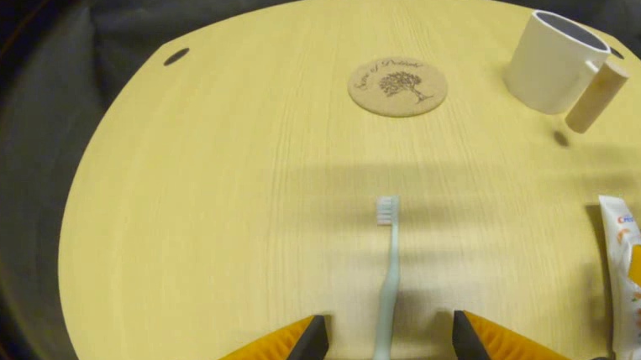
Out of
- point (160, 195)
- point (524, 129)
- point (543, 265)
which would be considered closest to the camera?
point (543, 265)

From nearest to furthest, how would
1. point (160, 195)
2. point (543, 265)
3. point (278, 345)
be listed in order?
point (278, 345), point (543, 265), point (160, 195)

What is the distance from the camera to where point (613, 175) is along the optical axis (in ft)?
0.480

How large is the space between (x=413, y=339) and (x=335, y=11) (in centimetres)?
50.8

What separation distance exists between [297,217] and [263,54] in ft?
0.895

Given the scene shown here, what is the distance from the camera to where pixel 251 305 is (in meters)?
0.176

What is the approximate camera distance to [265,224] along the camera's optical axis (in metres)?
0.205

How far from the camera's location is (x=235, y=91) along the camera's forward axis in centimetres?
30.0

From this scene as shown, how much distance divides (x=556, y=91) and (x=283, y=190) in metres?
0.269

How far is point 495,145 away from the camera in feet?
0.635

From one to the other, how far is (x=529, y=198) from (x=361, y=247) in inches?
5.57

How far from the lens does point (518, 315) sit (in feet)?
0.410

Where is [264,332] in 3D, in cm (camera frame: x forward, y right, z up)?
(16.4, -4.9, -12.1)

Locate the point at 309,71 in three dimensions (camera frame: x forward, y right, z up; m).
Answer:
(0.287, -0.019, 0.140)

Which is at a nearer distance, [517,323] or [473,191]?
[517,323]

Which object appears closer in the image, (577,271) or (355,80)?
(577,271)

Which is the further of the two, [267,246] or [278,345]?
[267,246]

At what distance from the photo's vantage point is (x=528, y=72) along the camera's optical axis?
0.597 ft

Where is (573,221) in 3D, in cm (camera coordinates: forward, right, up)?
(14.3, 20.2, -3.4)

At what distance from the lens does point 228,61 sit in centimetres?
35.0

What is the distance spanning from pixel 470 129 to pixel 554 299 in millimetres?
179

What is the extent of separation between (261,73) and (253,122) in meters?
0.096

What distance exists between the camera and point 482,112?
21.3 centimetres
